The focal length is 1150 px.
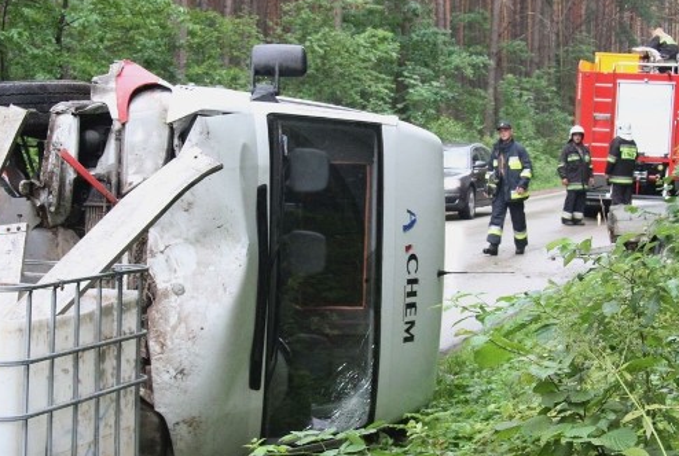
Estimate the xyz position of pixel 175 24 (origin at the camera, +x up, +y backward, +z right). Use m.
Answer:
(3.82, -21.47, -3.08)

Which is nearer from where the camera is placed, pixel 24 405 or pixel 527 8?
pixel 24 405

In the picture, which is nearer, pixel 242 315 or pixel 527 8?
pixel 242 315

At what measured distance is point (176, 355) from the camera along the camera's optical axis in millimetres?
5108

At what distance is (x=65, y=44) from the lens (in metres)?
16.8

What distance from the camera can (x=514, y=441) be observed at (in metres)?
3.70

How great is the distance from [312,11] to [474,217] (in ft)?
34.2

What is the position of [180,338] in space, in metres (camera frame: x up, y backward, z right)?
(-0.49, -5.12, -0.71)

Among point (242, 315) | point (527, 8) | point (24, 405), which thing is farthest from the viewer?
point (527, 8)

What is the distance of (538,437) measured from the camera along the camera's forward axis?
11.2 ft

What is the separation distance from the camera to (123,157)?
544 cm

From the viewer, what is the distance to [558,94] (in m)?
51.3

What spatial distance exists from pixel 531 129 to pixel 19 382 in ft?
136

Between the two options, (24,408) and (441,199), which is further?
(441,199)

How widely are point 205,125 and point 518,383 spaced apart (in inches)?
84.1

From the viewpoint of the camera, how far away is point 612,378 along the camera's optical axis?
3.34 meters

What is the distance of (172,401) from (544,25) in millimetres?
49612

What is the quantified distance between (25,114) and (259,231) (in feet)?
3.93

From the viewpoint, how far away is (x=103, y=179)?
219 inches

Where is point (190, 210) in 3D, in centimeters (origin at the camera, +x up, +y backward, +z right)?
(8, -518, -67)

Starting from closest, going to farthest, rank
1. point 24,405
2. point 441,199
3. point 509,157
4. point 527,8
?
point 24,405 < point 441,199 < point 509,157 < point 527,8

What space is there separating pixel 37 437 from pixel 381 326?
7.96 feet

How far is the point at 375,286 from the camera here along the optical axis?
608cm
